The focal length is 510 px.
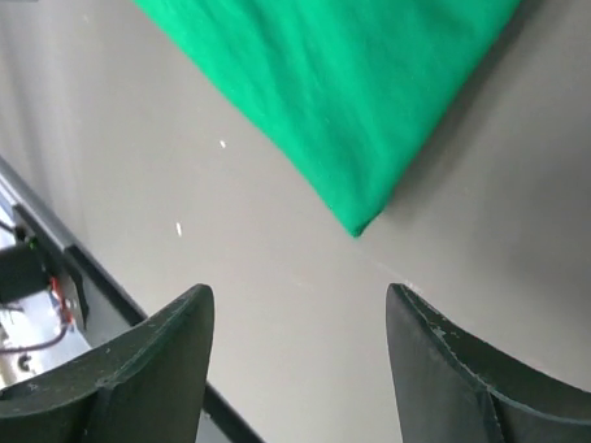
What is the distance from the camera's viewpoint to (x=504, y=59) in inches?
5.13

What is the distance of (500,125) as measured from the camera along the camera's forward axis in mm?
137

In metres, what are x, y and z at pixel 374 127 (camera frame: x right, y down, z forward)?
(0.024, -0.028, 0.152)

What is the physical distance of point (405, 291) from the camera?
0.438ft

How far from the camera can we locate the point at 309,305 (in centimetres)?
23.9

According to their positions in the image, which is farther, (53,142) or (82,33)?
(53,142)

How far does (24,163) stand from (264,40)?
19.80 inches

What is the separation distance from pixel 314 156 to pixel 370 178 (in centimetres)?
2.3

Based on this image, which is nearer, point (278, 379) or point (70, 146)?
point (278, 379)

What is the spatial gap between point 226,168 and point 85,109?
0.581 ft

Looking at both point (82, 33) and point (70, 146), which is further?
point (70, 146)

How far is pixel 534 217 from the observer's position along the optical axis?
13.8 centimetres

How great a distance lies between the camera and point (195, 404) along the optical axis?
12.4cm

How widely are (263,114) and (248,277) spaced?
11.4 cm

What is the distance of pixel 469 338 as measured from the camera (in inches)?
3.97

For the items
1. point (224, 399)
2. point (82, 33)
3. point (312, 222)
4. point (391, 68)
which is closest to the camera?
point (391, 68)

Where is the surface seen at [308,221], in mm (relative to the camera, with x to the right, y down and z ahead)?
(6, 0, 218)

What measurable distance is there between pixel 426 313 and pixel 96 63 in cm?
29.4

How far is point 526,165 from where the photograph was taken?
0.445 feet

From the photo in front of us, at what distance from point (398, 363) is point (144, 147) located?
0.781 ft

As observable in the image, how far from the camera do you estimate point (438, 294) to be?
17.5cm

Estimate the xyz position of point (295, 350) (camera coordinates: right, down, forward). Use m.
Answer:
(0.000, 0.066, 0.262)

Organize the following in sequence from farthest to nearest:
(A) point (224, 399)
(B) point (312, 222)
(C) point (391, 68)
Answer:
1. (A) point (224, 399)
2. (B) point (312, 222)
3. (C) point (391, 68)
